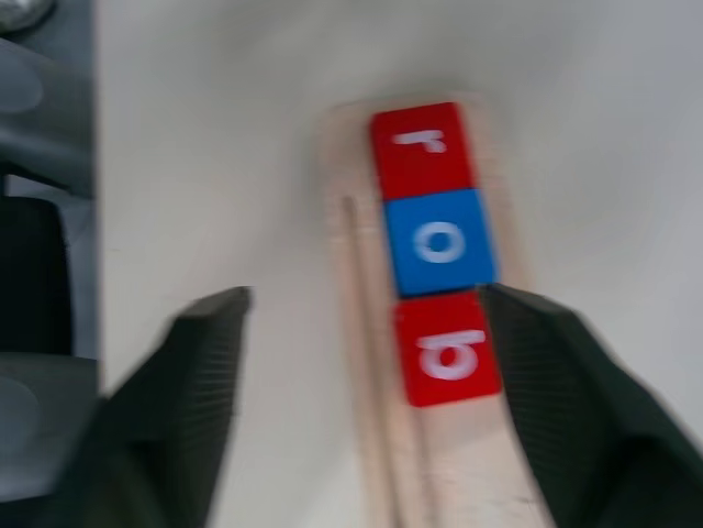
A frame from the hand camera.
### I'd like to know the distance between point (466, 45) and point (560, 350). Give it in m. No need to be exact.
~0.13 m

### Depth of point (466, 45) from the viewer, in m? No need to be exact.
~0.16 m

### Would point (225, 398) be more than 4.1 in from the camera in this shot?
no

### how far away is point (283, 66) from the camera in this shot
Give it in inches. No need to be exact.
~7 in

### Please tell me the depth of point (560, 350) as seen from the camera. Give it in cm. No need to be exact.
~7 cm

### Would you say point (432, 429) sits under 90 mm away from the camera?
no

